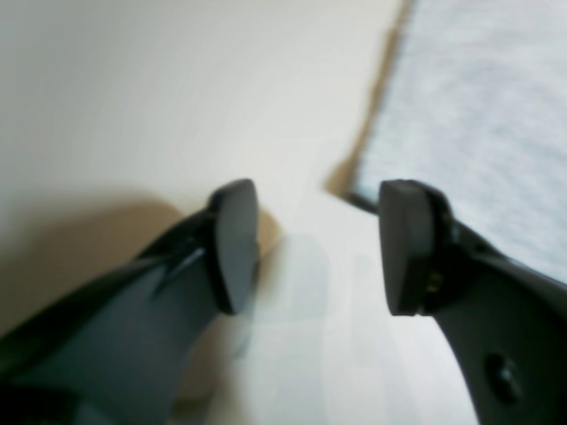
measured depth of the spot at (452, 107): 198 millimeters
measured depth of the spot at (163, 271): 77 millimeters
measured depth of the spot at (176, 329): 83 millimeters
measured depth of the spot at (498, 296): 64 millimeters
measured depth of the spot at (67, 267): 159 millimeters
